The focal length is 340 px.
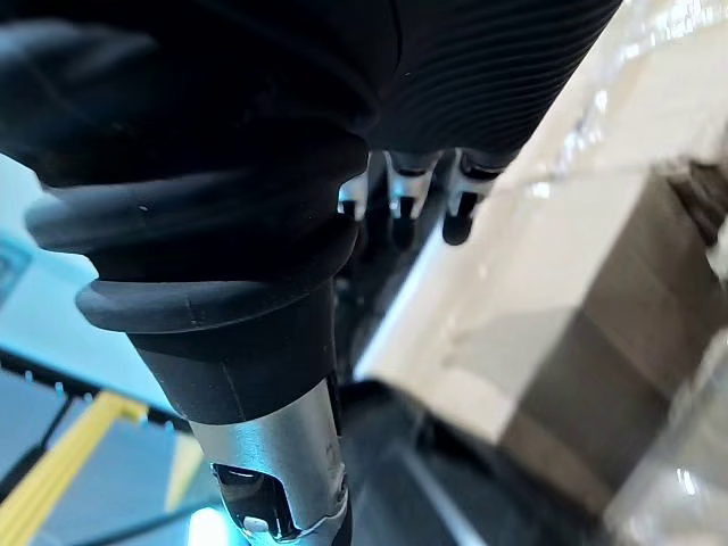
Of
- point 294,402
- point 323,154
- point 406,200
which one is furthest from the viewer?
point 406,200

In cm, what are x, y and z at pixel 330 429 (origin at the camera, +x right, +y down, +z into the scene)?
(-0.8, 4.6, 11.2)

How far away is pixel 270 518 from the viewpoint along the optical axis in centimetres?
10.0

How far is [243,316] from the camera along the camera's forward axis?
66 mm

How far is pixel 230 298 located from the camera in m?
0.064

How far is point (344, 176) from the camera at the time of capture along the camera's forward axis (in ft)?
0.229

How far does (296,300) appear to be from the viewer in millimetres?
73

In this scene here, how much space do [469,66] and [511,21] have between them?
0.035 ft

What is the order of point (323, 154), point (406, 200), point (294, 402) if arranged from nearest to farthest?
point (323, 154)
point (294, 402)
point (406, 200)

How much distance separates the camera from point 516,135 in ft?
0.350

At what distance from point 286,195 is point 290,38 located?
0.023 metres

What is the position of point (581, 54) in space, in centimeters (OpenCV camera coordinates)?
(5.4, -5.6, 8.2)

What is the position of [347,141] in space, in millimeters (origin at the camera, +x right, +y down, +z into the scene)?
(-2, -28, 67)

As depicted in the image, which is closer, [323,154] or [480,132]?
[323,154]

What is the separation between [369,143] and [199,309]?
2.79 inches

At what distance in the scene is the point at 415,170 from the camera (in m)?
0.148

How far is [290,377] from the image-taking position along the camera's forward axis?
85mm

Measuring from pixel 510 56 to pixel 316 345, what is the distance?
79 mm

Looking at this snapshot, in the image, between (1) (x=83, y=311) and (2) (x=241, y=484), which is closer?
(1) (x=83, y=311)

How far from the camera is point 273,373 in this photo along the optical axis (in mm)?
82

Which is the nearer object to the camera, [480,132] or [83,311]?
[83,311]
